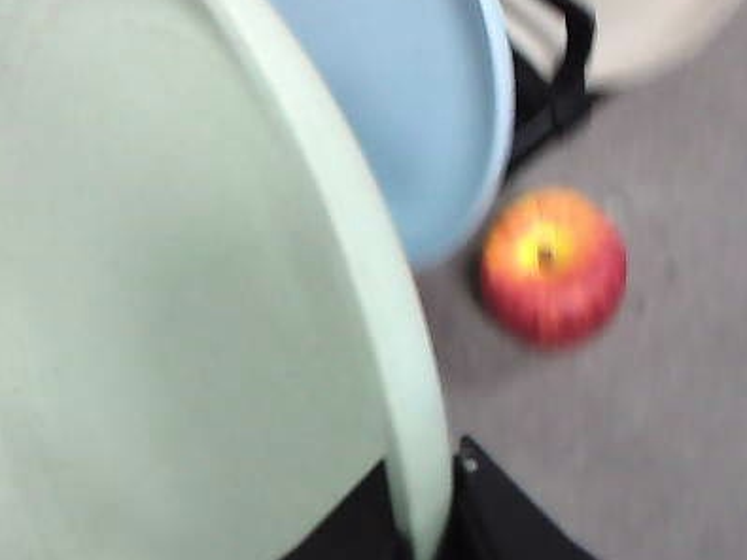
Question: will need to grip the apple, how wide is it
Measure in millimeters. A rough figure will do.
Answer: 68 millimetres

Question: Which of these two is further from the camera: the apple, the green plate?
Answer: the apple

